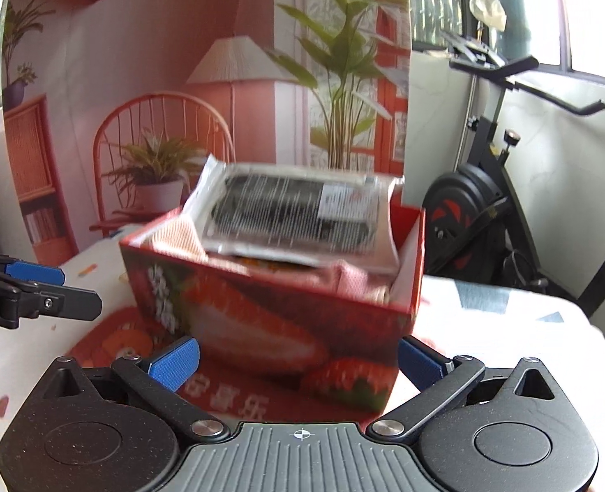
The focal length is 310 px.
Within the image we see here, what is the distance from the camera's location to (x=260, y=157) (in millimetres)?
807

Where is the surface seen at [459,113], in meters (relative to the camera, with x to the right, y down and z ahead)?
(0.699, -0.604, 1.154)

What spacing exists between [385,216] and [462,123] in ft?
3.81

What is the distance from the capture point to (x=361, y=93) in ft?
2.50

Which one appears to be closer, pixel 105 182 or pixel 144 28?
pixel 144 28

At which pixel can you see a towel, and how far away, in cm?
[350, 281], 31.6 cm

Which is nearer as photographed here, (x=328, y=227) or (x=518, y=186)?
(x=328, y=227)

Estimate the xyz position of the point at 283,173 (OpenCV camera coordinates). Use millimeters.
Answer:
(-26, -102, 423)

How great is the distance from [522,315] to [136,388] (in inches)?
19.48

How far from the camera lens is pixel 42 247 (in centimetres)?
74.5

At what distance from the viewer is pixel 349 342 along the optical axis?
8.95 inches

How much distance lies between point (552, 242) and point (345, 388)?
1044 millimetres

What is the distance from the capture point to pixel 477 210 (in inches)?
34.56

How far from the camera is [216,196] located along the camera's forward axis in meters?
0.42

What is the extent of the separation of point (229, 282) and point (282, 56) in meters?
0.68

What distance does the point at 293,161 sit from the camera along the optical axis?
826 mm

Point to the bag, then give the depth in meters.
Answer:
(292, 215), 0.383 meters

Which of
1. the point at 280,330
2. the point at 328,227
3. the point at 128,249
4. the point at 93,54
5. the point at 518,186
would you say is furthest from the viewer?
the point at 518,186

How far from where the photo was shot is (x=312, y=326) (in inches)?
9.24
